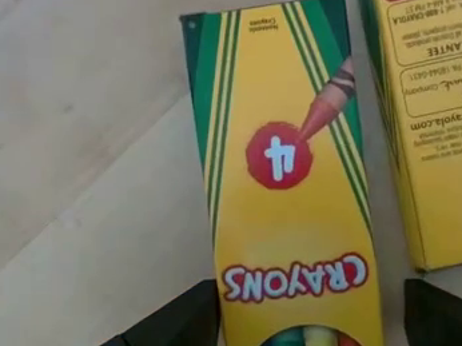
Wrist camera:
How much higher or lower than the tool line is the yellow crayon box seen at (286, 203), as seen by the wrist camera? up 1.0 in
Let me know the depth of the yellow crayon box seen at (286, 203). 3.7 in
